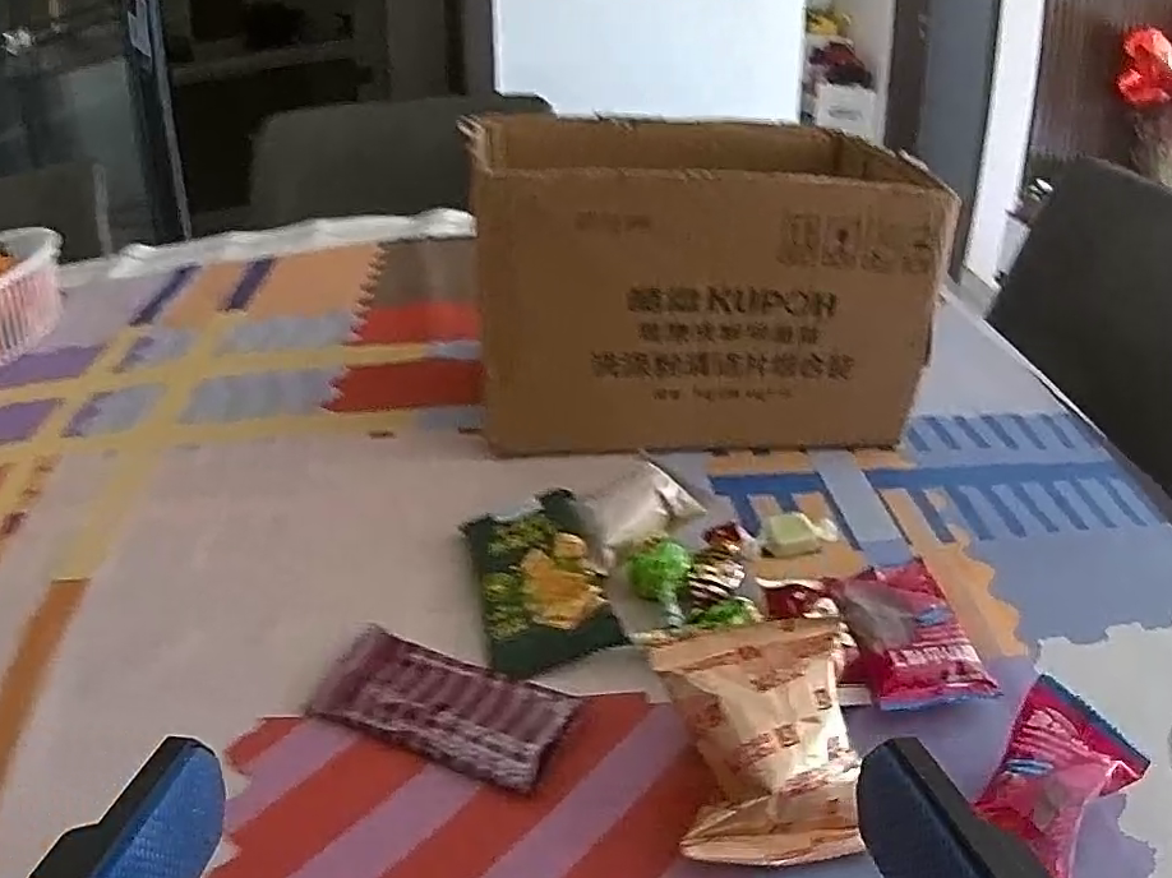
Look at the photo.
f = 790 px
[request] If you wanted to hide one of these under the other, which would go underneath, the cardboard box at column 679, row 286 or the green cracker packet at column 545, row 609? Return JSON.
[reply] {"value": "the green cracker packet"}
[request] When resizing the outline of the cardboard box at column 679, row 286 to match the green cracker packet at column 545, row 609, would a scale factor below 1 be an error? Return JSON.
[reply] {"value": "no"}
